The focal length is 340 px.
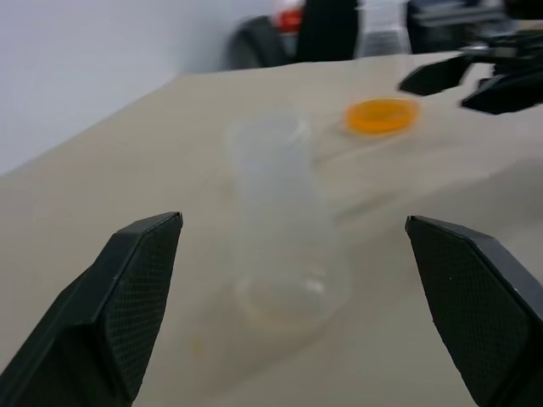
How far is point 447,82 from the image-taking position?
0.987ft

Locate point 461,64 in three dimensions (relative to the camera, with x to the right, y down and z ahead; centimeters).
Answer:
(16.5, -12.3, 28.9)

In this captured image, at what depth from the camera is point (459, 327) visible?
0.245 feet

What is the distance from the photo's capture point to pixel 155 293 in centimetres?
7.9

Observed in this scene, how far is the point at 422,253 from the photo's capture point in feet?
0.31

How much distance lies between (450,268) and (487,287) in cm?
1.3

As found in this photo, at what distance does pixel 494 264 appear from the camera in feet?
0.22

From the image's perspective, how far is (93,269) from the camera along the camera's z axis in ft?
0.21

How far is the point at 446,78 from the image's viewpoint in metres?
0.30

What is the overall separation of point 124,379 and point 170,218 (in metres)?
0.04

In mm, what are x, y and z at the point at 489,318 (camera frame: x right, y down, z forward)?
(43, 22, 65)

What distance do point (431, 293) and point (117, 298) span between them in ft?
0.25

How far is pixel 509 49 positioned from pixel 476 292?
27.8 cm

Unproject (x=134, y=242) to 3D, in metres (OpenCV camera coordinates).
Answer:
(-0.029, 0.008, 0.071)

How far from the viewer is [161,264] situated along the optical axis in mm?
84

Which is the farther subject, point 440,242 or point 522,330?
point 440,242

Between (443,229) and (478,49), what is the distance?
27.1cm

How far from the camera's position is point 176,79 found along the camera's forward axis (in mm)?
869
